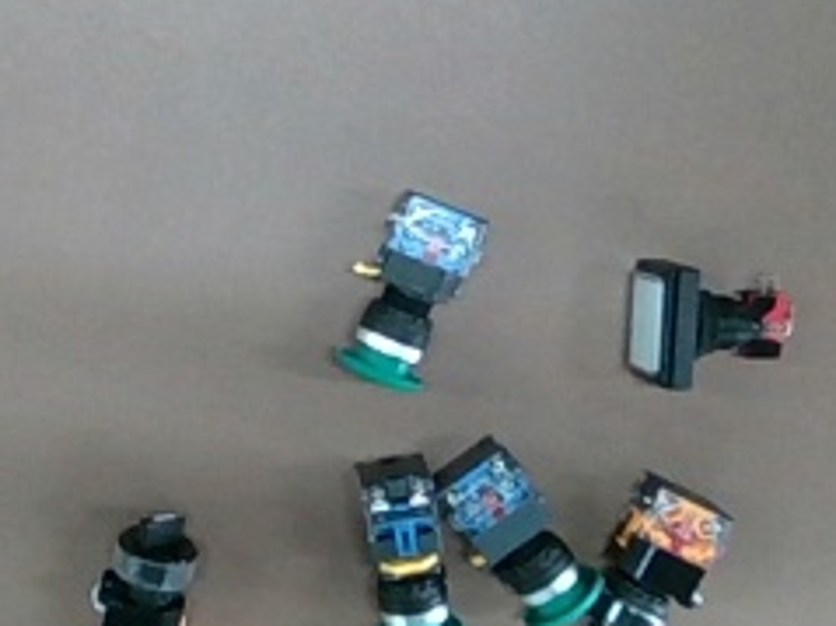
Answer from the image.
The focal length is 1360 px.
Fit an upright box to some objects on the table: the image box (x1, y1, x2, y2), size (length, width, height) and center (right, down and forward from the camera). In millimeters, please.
- small toy figure: [336, 192, 486, 392]; [78, 39, 32]; [-6, -10, 567] mm
- small toy figure: [626, 259, 794, 388]; [64, 50, 31]; [120, 1, 585] mm

